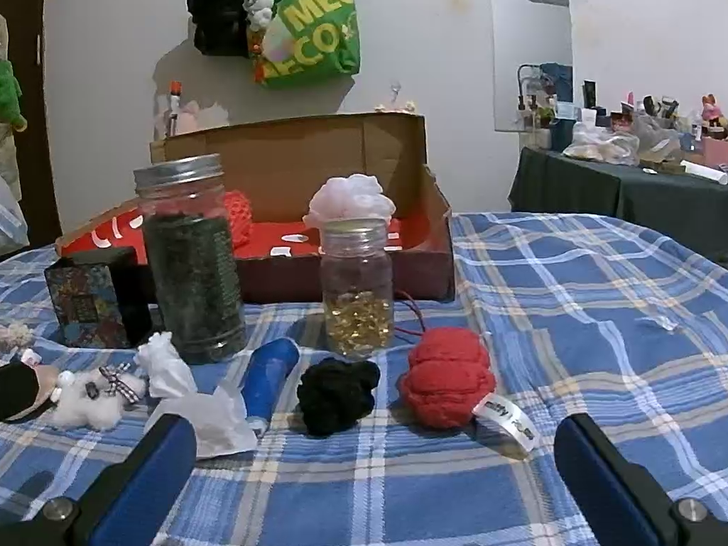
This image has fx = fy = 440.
If someone at the camera is told to take the rightmost of the two, which do they pick, the blue tube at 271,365 or the red pom-pom at 449,378?
1: the red pom-pom 2: the blue tube
1: the red pom-pom
In a mirror-image copy of this photo, is the blue tube to the left or right of the red pom-pom at 449,378?
1: right 2: left
1: right
A lid slides in horizontally and hides the black pom-pom at 334,394 only after hiding the metal lid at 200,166. From which side of the image does it enter: left or right?
1: right 2: left
2: left
If the photo is trimmed a little at a time from the bottom, which of the metal lid or the blue tube gets cut off first?
1: the blue tube 2: the metal lid
1: the blue tube
From the viewpoint of someone standing in front of the camera but facing away from the lens, on which side, right or left, does the metal lid sit relative to the black pom-pom at 334,394?
1: left 2: right
1: left
